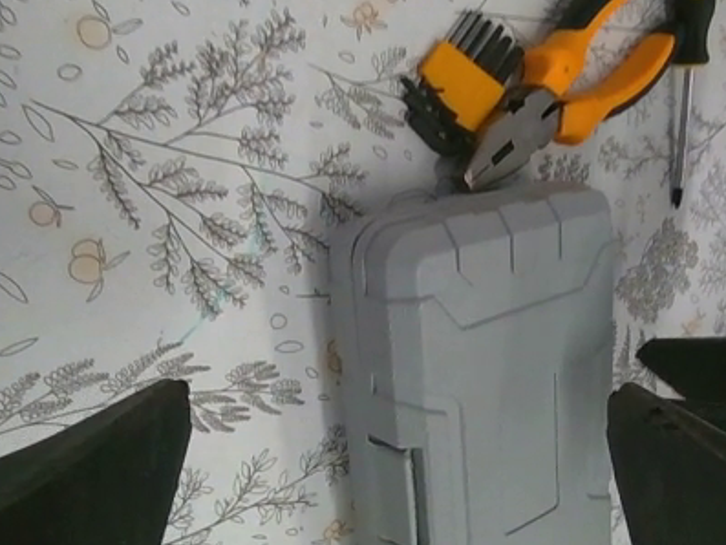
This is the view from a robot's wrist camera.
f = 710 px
> which is deeper the spot at (15, 381) or the spot at (386, 512)
Looks like the spot at (386, 512).
> Work out whether the spot at (642, 331) or the spot at (205, 286) is the more distant one.
The spot at (642, 331) is the more distant one.
> Next: depth of the spot at (661, 258) minus depth of the spot at (547, 125). I need it in inches.
3.4 inches behind.
> Depth to the spot at (147, 42), please. I need it in inches.
Approximately 8.7 inches.
> Between the spot at (147, 42) and the spot at (661, 258), what's the distance (inches)?
11.4 inches or so.
